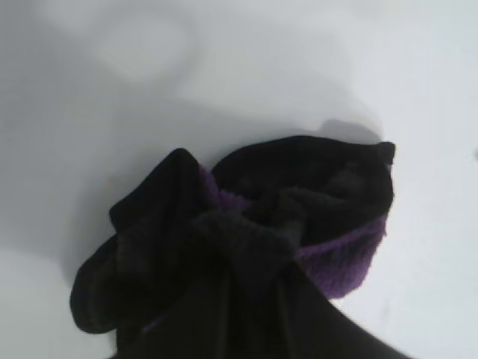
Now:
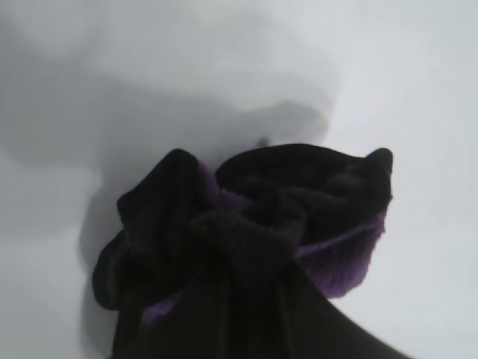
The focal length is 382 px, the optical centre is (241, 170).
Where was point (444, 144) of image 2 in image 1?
out of view
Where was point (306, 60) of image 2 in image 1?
out of view
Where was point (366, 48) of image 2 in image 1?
out of view
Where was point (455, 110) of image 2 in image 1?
out of view
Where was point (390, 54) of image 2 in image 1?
out of view
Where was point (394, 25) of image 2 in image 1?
out of view
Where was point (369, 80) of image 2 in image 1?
out of view
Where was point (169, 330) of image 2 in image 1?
on the gripper
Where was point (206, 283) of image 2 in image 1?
on the gripper
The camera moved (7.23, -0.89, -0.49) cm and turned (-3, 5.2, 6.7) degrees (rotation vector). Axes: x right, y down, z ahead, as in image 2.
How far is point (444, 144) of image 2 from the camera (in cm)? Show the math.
Same point in image 1: out of view, so can't triangulate
Estimated depth ≈ 20.6 cm
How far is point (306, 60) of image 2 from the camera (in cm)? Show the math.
Same point in image 1: out of view, so can't triangulate
Estimated depth ≈ 17.9 cm
